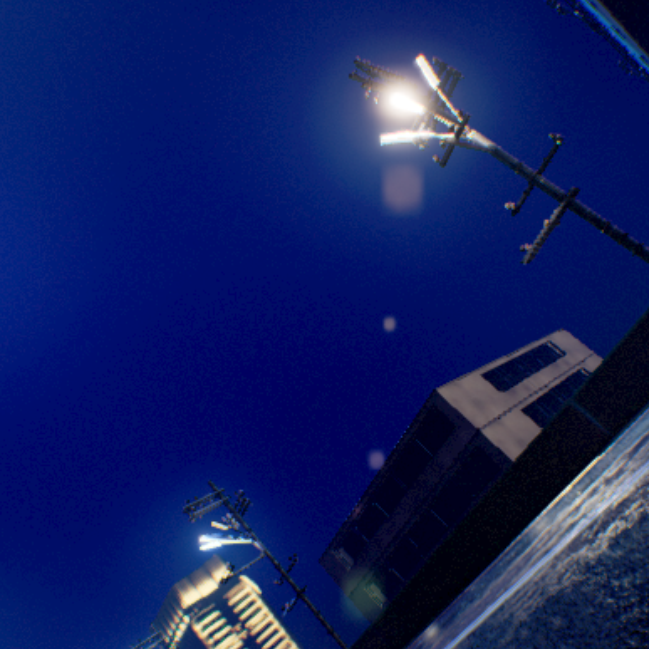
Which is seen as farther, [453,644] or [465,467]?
[465,467]

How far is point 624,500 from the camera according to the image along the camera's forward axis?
3.67 metres

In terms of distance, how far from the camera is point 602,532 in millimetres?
3372

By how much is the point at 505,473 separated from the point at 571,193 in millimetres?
6990

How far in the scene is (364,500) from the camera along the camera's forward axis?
1215 inches

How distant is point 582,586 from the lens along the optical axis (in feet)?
8.57

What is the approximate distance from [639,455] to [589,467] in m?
6.73

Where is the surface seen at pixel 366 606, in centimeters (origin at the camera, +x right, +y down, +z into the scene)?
(275, 1794, 3216)

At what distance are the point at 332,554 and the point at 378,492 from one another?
614 centimetres

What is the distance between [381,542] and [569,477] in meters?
20.8

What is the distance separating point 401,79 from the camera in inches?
532

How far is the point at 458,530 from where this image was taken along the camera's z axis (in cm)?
1448

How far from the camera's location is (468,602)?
877 centimetres

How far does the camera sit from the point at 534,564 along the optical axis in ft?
17.1

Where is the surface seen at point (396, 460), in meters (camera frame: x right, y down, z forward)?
(4.13, 7.65, 28.90)

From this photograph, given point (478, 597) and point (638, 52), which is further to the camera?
point (638, 52)

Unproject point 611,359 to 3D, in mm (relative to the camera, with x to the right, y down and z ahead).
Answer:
(6334, 793, 11118)

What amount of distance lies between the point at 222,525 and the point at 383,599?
17.2 m

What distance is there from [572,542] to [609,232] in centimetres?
822

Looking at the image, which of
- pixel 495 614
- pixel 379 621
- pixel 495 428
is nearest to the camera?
pixel 495 614

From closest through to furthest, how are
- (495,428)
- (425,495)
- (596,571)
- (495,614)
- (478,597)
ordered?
1. (596,571)
2. (495,614)
3. (478,597)
4. (495,428)
5. (425,495)

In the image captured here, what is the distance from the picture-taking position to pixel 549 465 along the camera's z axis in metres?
12.4
